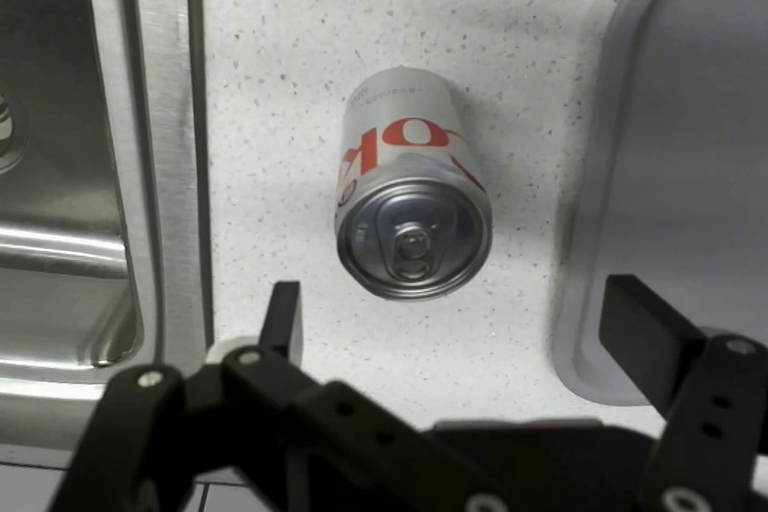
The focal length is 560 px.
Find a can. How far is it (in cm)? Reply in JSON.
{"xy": [411, 204], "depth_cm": 18.7}
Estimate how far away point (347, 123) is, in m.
0.247
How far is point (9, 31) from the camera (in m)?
0.392
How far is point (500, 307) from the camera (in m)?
0.355
